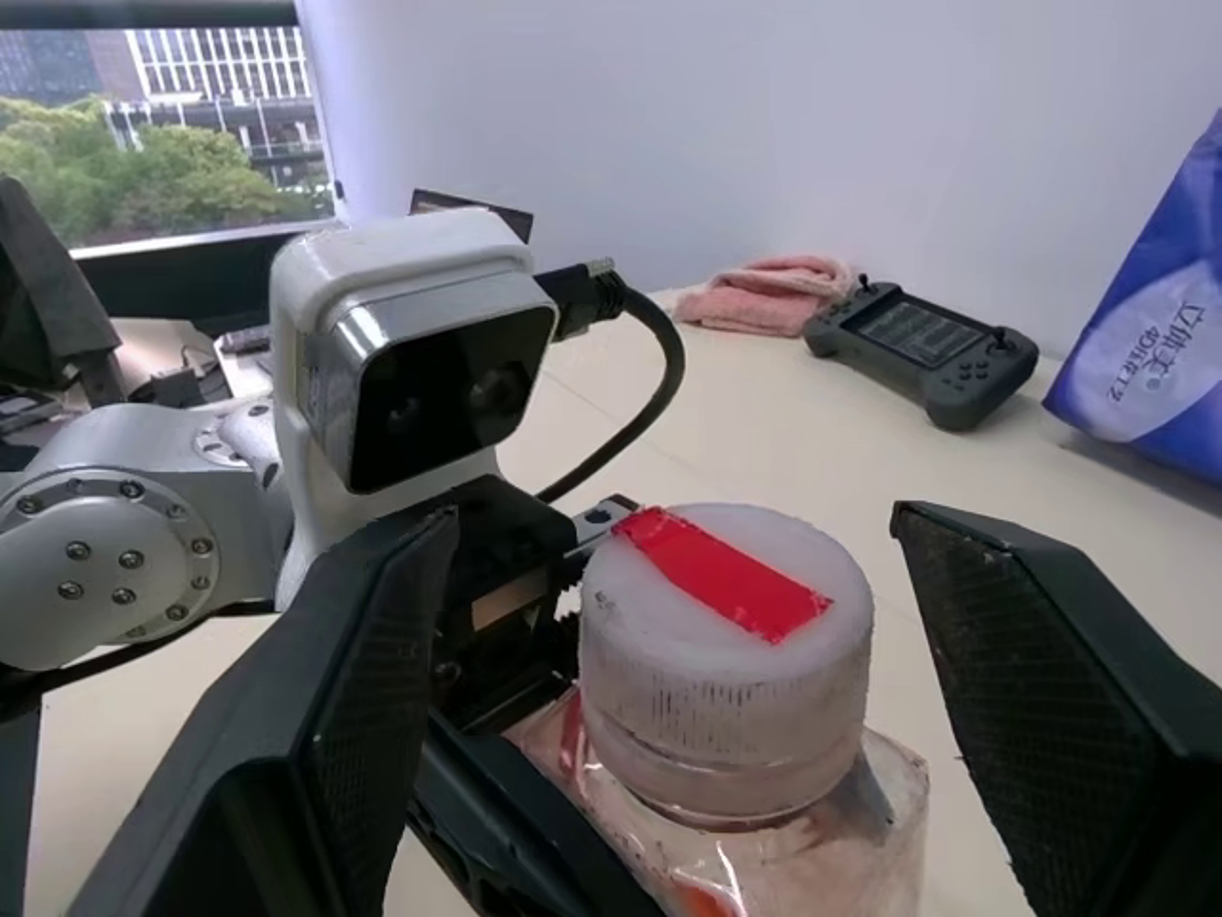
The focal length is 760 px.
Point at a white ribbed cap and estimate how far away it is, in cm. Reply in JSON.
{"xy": [715, 721], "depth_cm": 8.9}
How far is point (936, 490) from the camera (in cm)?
49.0
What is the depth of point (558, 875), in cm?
9.9
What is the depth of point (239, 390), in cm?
87.2
